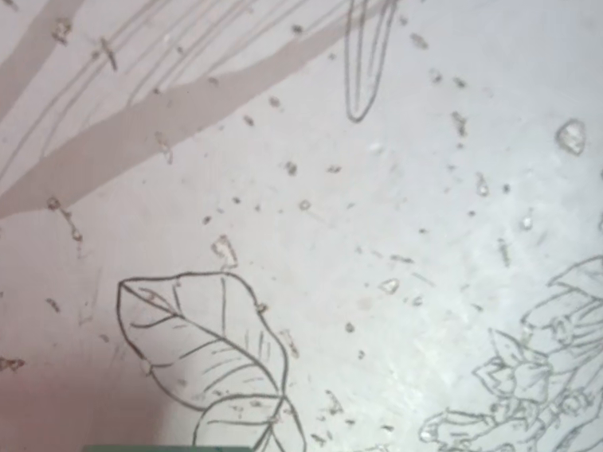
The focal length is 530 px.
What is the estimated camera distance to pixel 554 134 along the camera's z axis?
4.91 inches

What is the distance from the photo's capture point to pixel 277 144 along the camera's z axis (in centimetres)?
11.2

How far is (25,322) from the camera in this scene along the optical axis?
10.3cm

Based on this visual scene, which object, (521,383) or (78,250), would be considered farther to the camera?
(521,383)

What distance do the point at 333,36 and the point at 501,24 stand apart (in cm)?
3.2

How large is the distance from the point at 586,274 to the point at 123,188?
0.325 feet

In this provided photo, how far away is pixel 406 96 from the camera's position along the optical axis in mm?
117

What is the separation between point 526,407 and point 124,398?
9.0 cm

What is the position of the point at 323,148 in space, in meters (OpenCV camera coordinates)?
(0.003, -0.014, 0.114)

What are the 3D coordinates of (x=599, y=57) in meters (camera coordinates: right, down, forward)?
(0.054, -0.029, 0.125)

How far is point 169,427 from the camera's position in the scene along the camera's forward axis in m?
0.114

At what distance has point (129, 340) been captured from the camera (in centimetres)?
10.9

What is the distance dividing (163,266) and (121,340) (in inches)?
0.71

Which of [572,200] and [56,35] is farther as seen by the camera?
[572,200]

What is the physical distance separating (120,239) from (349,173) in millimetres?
48

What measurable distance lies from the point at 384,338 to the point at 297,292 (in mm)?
22

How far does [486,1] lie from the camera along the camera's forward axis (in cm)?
11.8

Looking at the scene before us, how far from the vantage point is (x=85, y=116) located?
0.336 feet

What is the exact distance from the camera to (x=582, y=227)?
129mm

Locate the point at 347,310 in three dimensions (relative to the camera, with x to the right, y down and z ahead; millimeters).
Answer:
(9, 18, 120)
